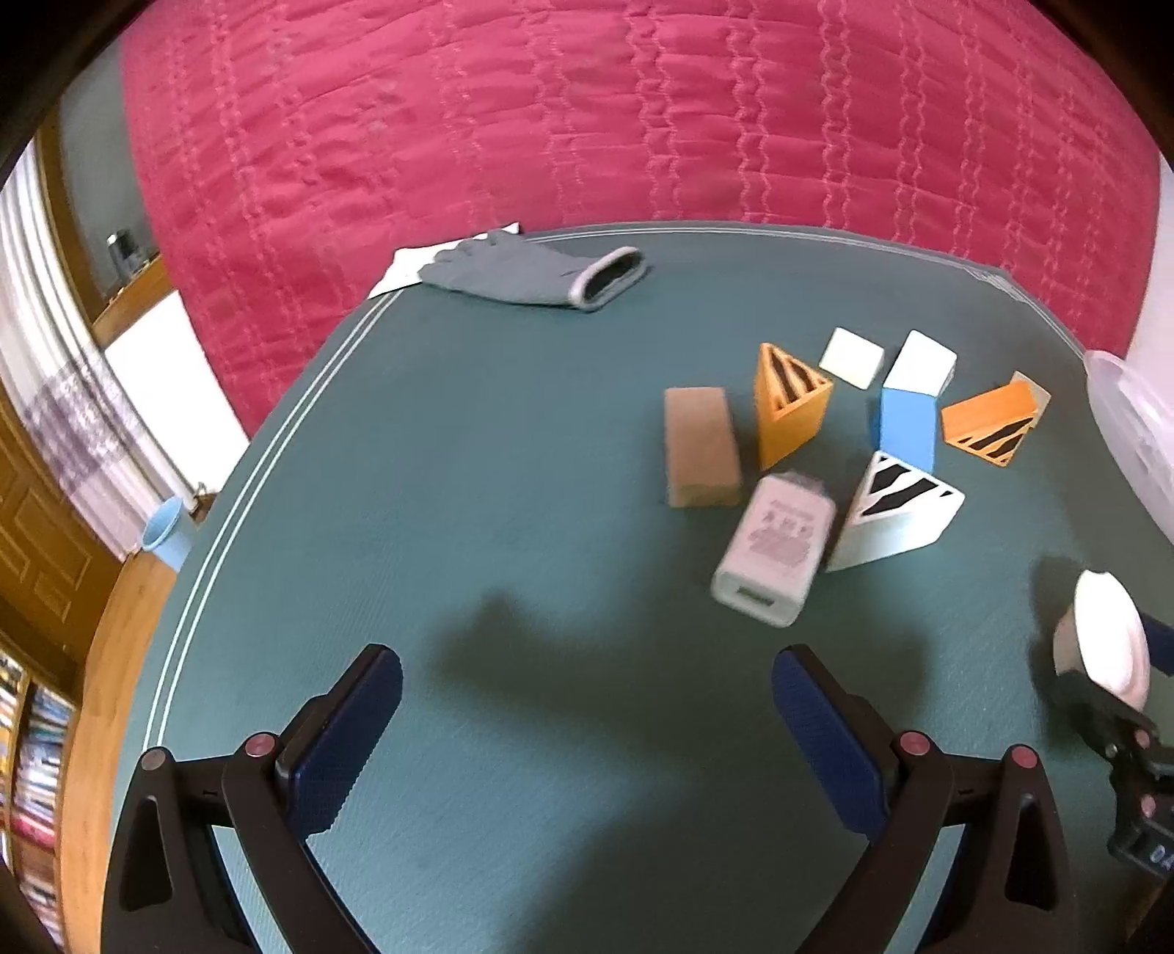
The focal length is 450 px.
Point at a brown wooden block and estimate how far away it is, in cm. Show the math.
Position in the image: (699, 446)
Edges: (665, 448), (737, 445)
Apparent size = √((737 - 665)² + (448 - 445)²) = 72 px
Physical size ≈ 2.9 cm
Depth = focal length × physical size / apparent size = 450 × 2.9 / 72 = 18.1 cm
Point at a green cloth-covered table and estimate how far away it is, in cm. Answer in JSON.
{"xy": [456, 470], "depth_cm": 20.1}
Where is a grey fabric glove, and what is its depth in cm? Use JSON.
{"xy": [533, 274], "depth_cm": 29.6}
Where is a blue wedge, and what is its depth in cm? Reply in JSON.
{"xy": [907, 428], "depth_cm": 16.4}
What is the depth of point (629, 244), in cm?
36.2
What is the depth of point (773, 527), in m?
0.137
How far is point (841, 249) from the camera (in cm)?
34.3
